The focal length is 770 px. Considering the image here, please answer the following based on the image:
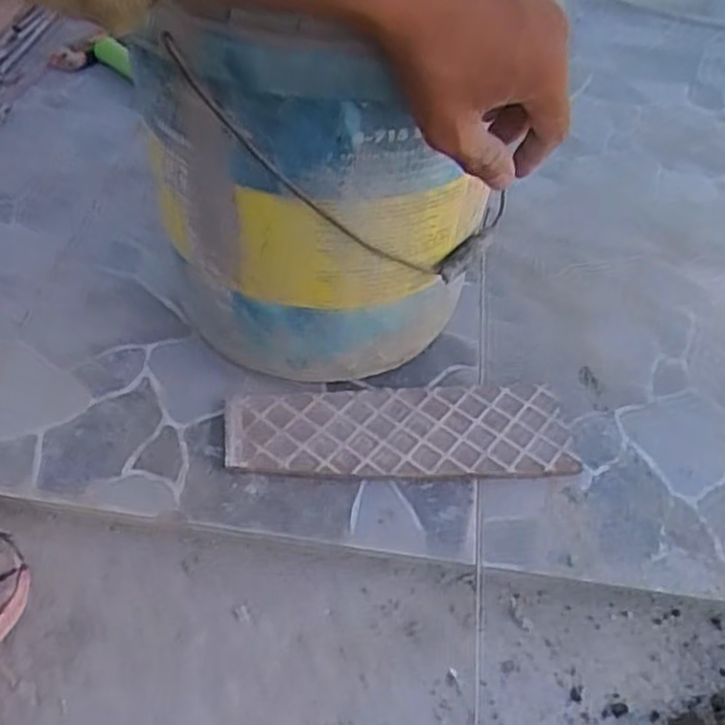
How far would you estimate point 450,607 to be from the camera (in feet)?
1.798

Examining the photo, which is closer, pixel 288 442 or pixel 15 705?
pixel 15 705

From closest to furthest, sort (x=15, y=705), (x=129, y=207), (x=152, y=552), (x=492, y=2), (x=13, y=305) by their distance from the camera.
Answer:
(x=492, y=2), (x=15, y=705), (x=152, y=552), (x=13, y=305), (x=129, y=207)

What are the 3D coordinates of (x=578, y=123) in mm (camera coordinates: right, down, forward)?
(286, -316, 1012)

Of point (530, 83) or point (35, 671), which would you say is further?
point (35, 671)

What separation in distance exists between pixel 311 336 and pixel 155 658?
0.846 ft

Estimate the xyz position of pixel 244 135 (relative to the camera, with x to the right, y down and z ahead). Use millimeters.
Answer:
(-73, -140, 472)

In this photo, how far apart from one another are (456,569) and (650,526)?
0.157 metres

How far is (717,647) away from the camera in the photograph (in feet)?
1.787

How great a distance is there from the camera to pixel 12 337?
0.674m

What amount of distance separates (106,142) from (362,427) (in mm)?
534

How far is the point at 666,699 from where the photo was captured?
20.31 inches

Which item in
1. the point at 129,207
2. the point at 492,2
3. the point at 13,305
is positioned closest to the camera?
the point at 492,2

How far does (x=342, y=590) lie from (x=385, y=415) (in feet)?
0.484

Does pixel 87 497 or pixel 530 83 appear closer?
pixel 530 83

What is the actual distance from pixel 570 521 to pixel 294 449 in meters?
0.217

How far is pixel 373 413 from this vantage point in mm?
627

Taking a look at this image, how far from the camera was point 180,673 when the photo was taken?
502 mm

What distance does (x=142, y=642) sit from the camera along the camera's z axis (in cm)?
51.2

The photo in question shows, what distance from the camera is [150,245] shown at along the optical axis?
775 millimetres

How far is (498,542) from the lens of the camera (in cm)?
56.8

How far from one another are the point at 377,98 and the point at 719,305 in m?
0.486

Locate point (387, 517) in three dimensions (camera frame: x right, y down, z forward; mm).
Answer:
(19, 115, 570)
